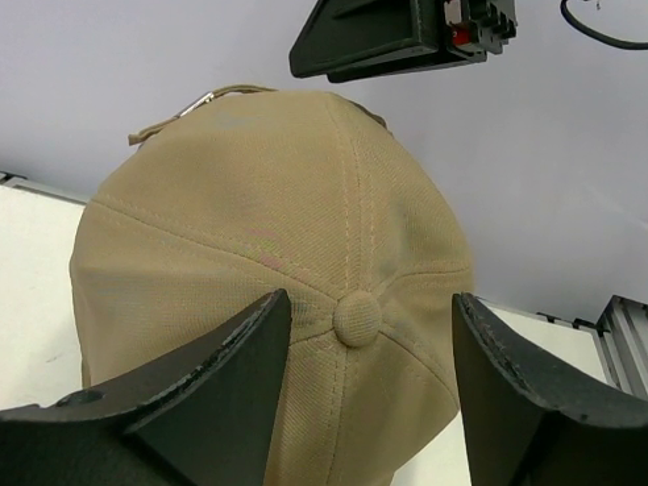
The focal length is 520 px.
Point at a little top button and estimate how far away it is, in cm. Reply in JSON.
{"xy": [358, 308], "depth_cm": 16.1}
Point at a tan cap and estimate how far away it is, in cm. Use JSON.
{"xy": [265, 190], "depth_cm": 16.5}
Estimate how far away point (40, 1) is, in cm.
46.5
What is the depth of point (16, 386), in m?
0.35
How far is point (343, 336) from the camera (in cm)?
16.0
